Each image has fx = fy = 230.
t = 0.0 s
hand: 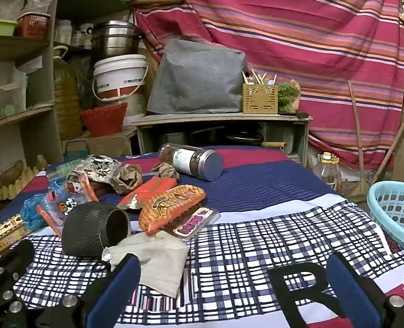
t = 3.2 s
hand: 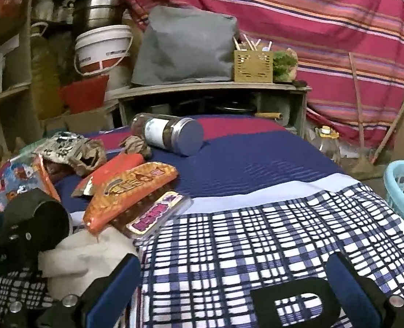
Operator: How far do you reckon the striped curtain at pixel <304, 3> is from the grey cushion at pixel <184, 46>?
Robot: 770 mm
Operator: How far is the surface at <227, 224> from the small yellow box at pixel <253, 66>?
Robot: 767 mm
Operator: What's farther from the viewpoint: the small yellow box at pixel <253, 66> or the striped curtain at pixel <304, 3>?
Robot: the striped curtain
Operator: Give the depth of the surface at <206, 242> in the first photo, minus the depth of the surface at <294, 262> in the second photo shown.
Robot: 109 mm
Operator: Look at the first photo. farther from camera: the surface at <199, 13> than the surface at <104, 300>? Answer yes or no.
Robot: yes
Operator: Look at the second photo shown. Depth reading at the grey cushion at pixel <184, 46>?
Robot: 828 mm
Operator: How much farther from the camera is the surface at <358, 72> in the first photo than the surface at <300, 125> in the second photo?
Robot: 318 mm
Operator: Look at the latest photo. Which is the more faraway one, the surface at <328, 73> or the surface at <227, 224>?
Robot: the surface at <328, 73>
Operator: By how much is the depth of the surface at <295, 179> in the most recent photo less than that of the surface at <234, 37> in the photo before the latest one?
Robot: 892 mm
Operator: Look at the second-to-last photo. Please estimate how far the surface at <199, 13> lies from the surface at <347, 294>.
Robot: 1398 mm
